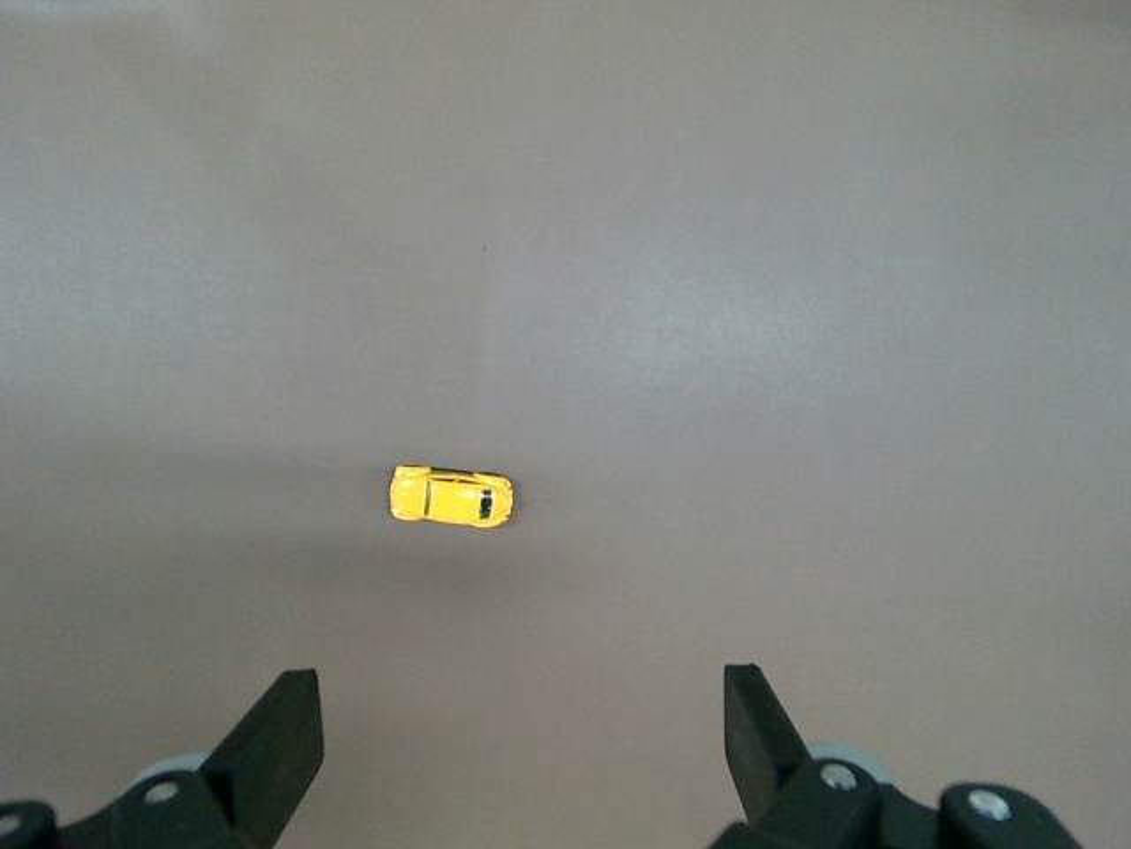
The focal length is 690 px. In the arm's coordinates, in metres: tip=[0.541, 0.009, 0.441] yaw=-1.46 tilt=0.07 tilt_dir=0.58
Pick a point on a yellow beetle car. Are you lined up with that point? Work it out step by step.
Yellow beetle car: at (478, 499)
Going straight down, the gripper lands at: (570, 469)
Error right in the picture: about -0.076 m
Error up in the picture: about -0.019 m
Picture right, in the arm's axes = (cos(yaw), sin(yaw)) = (cos(-1.46), sin(-1.46)) = (0.111, -0.994)
Picture up, in the arm's axes = (-sin(yaw), cos(yaw)) = (0.994, 0.111)
Move = error right * picture right + error up * picture up = -0.076 * (0.111, -0.994) + (-0.019) * (0.994, 0.111) = (-0.027, 0.073) m
Target = tip + move = (0.541, 0.009) + (-0.027, 0.073) = (0.514, 0.082) m
Length of the move = sqrt((-0.027)^2 + 0.073^2) = 0.078 m
Lined up (within 0.02 m)? 0.078 >= 0.02, so no
